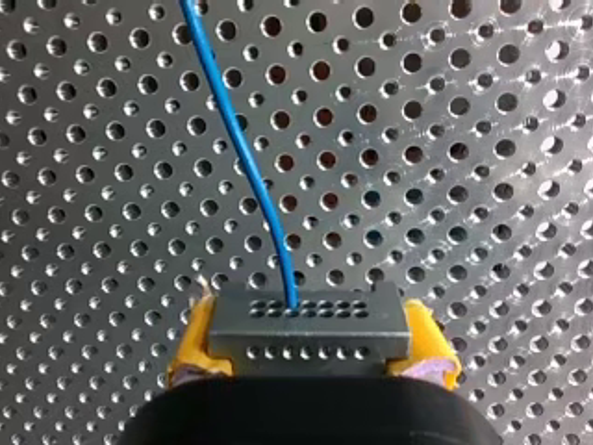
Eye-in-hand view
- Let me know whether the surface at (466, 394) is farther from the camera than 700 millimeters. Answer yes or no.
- no
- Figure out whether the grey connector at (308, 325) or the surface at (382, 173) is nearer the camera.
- The grey connector at (308, 325), by the look of it.
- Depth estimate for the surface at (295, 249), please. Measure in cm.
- 28.0 centimeters.
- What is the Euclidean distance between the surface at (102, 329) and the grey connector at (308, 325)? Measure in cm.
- They're about 22.9 centimeters apart.
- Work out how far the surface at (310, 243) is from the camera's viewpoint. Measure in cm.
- That's 27.8 centimeters.
